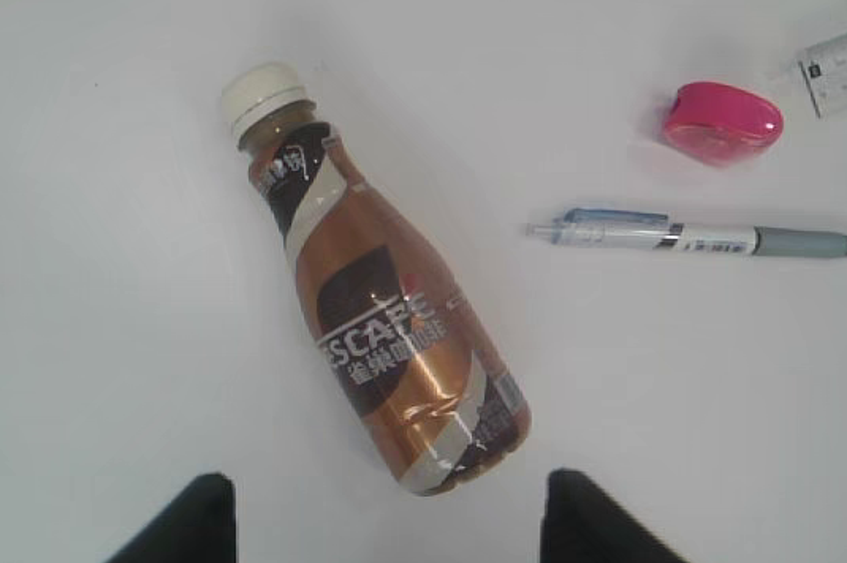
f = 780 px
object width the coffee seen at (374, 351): 5.3 centimeters.
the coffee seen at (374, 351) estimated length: 16.4 centimeters.
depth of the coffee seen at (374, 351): 26.8 centimeters.
